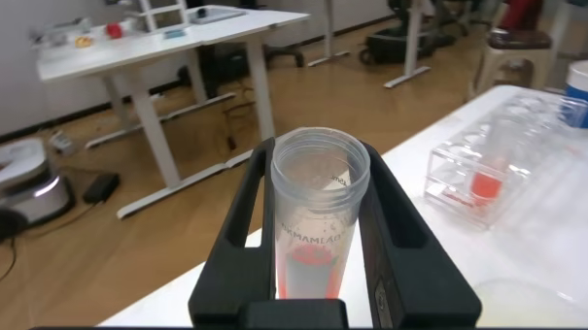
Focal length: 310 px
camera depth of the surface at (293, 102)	8.1 feet.
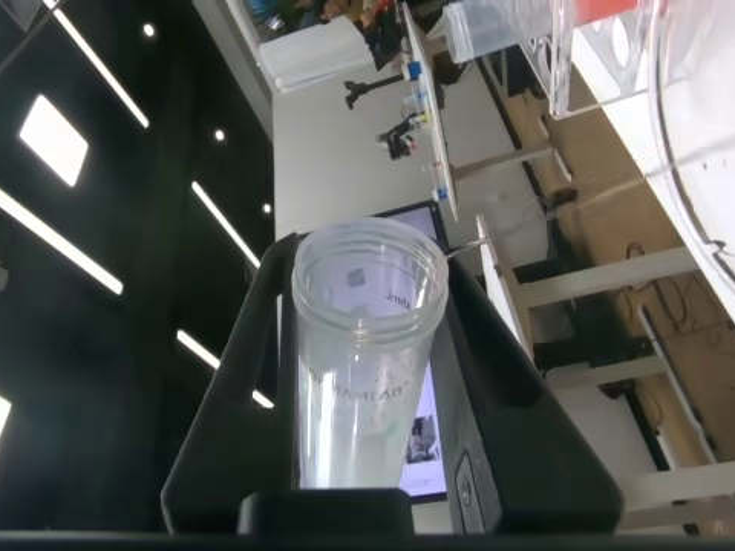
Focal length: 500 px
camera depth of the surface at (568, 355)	9.7 feet.
